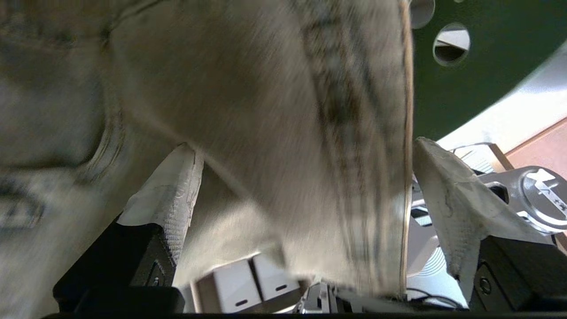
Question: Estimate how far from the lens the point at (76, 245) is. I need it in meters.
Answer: 0.158 m

